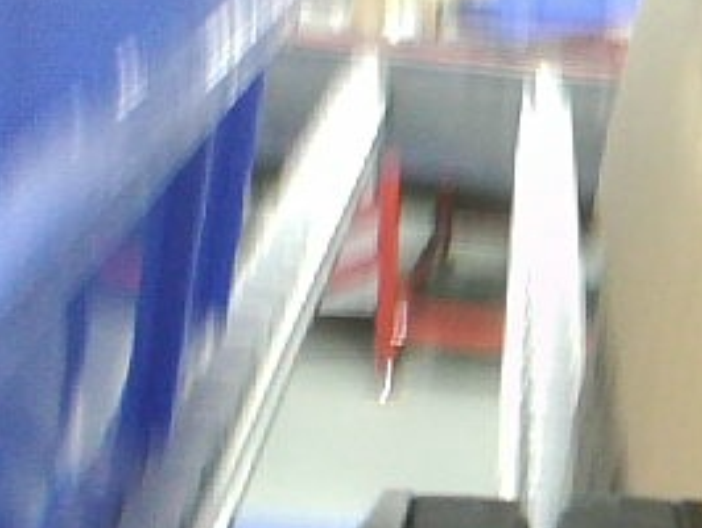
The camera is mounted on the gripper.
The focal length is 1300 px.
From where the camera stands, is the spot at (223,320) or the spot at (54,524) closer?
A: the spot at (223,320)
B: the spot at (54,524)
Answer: B
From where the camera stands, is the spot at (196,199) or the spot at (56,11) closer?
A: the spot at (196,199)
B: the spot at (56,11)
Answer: A
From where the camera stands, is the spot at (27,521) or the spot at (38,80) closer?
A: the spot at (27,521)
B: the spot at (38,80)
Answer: A
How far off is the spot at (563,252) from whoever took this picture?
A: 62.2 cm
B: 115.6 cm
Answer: A
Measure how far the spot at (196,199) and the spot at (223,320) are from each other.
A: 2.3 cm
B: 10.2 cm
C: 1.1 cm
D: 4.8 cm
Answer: B
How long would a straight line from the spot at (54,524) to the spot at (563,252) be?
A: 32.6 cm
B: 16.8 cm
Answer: A
